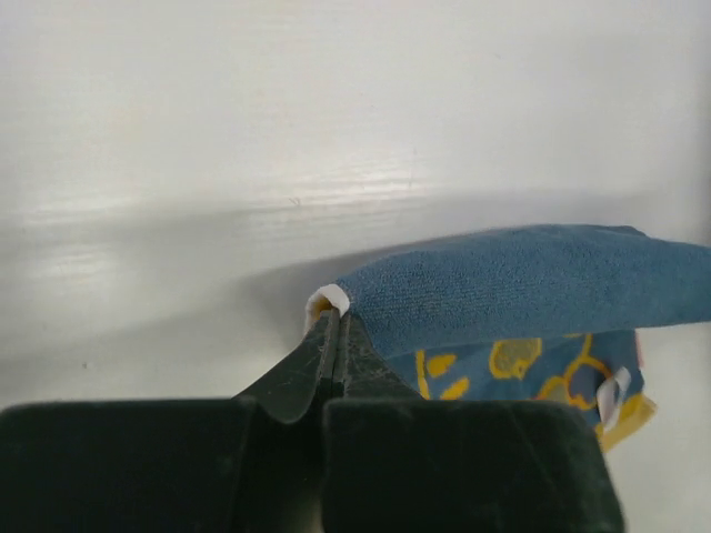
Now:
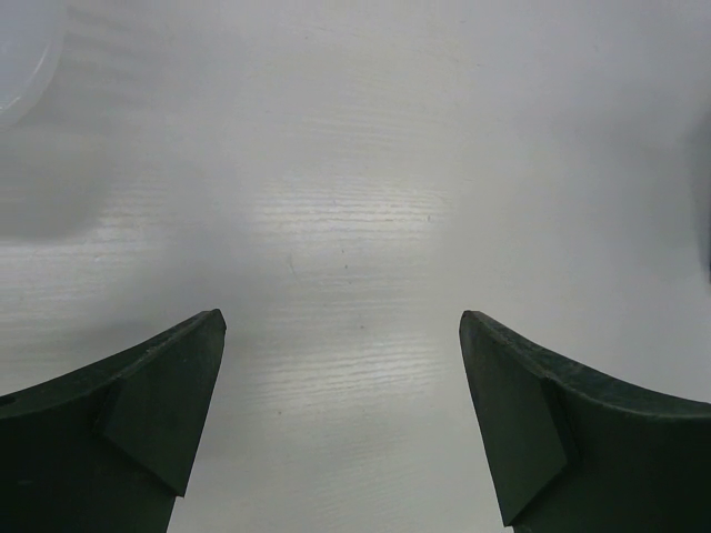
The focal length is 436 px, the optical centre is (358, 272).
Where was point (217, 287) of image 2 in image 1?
out of view
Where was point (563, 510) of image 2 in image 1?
on the gripper
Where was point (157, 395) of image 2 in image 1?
on the gripper
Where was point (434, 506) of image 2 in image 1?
out of view
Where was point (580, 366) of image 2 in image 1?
on the gripper
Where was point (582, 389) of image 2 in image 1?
on the gripper
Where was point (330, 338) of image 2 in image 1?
out of view
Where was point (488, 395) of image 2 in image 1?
on the gripper
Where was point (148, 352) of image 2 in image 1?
on the gripper
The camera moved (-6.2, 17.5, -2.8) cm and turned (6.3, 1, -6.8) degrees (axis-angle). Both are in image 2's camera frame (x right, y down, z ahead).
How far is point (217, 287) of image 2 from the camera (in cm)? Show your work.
Match in image 1: out of view, so can't triangulate
Depth ≈ 20.7 cm
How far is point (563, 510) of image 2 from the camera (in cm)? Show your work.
Match in image 1: it moves with the camera, so can't triangulate
Depth ≈ 8.0 cm
